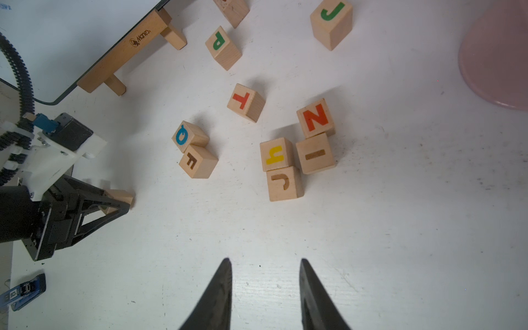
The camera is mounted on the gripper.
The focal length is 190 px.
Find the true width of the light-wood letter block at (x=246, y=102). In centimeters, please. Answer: about 3.9 cm
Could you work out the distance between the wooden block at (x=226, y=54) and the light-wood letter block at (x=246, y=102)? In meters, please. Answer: about 0.079 m
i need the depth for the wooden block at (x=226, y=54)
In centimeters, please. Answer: about 23.8 cm
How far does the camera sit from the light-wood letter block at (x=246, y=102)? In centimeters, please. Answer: about 20.9 cm
